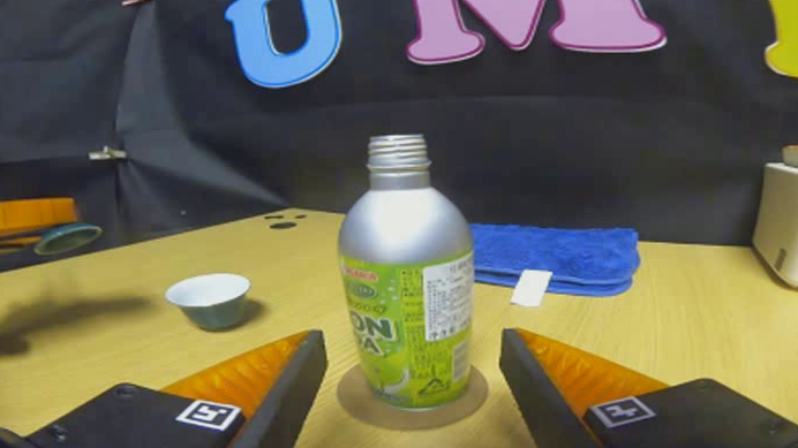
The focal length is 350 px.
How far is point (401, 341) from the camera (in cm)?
15.8
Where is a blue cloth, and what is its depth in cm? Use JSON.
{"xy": [556, 257], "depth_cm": 37.2}
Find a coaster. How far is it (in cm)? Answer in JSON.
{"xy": [416, 418], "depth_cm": 17.8}
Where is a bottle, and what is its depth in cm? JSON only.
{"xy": [405, 274], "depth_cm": 14.8}
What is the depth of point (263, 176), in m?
0.73
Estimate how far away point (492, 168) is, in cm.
49.9
